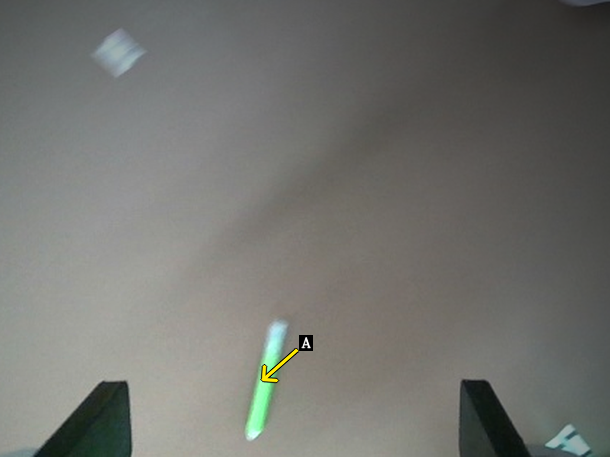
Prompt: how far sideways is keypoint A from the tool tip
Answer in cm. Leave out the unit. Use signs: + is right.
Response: -6.2

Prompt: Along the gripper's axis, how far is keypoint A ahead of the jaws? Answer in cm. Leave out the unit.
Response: 40.6

